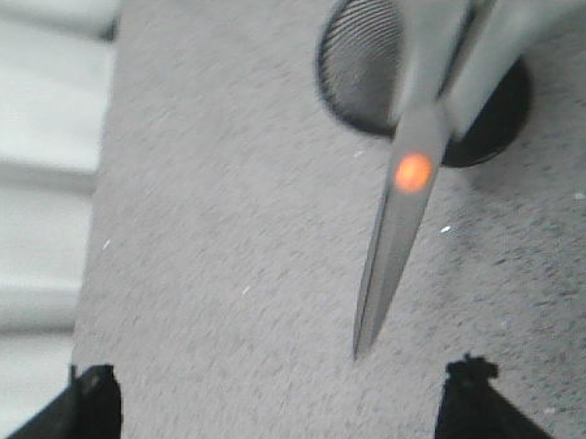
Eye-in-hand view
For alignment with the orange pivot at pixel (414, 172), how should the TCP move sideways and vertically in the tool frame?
The move is 4.5 centimeters to the right and 1.8 centimeters up.
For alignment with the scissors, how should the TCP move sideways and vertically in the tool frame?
The move is 5.5 centimeters to the right and 6.6 centimeters up.
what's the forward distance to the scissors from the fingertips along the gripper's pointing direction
Roughly 9.3 centimeters ahead of the tips.
